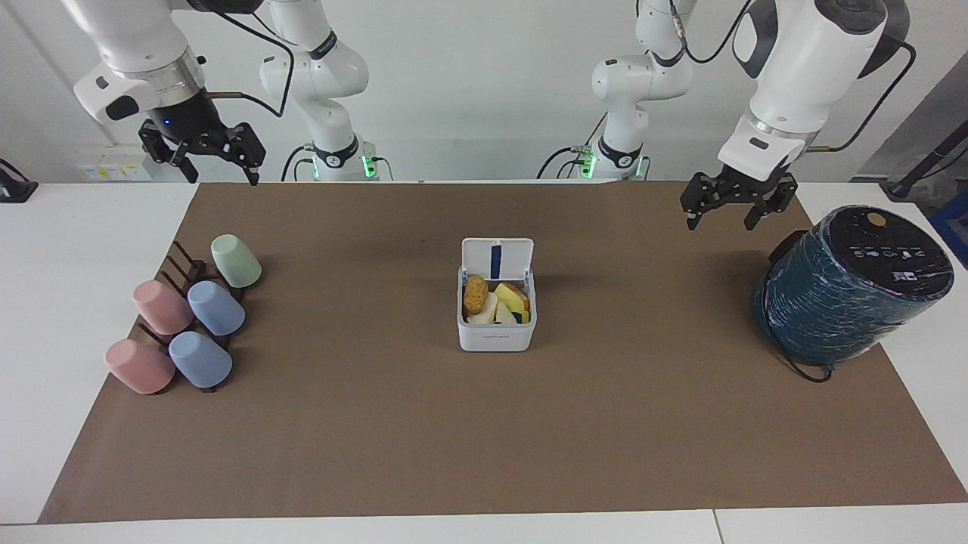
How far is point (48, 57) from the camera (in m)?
1.522
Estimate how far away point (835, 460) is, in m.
0.848
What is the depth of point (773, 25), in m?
0.530
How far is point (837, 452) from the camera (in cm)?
85.6
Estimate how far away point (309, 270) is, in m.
1.065
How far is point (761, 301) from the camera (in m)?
0.977
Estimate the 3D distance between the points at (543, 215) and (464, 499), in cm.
68.4
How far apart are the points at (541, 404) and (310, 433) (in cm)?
43.3
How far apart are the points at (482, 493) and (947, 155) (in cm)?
139.9
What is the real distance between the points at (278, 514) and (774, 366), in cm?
97.7
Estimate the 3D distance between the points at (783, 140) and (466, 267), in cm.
55.8
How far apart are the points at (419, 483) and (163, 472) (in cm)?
44.5
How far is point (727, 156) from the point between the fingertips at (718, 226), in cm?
20.7
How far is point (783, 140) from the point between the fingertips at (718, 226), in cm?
20.9
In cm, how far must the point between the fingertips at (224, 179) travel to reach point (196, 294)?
28.7
